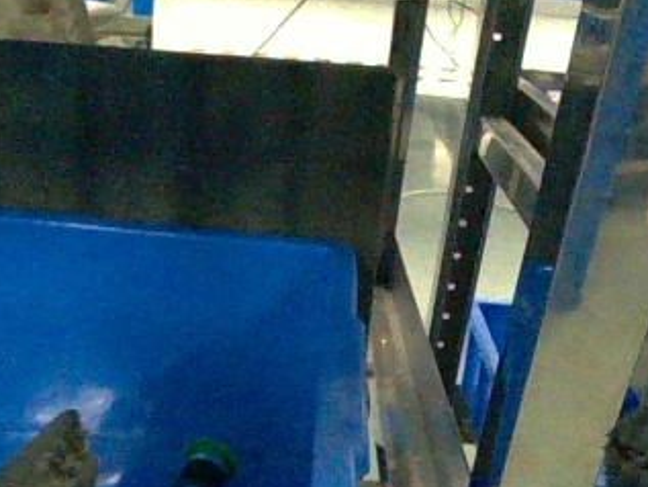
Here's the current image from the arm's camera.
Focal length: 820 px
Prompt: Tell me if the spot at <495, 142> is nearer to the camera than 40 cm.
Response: No

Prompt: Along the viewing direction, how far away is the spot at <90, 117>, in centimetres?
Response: ~52.9 cm

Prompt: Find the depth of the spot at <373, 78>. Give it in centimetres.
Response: ~51.9 cm

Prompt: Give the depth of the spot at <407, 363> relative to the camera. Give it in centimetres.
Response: ~75.8 cm

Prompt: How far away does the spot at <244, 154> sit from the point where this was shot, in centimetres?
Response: ~53.3 cm

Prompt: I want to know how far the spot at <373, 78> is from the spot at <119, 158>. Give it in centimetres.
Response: ~17.3 cm

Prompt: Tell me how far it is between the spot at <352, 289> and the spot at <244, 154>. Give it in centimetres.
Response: ~12.0 cm

